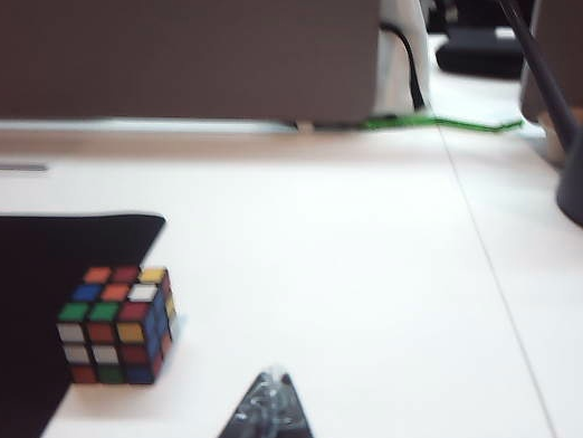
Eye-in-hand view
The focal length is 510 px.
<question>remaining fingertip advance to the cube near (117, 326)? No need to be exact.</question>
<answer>About 6 inches.</answer>
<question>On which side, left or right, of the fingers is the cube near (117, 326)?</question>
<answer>Pretty sure it's left.</answer>
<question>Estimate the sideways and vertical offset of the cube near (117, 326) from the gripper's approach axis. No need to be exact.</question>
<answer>Go 5 inches to the left and 7 inches down.</answer>
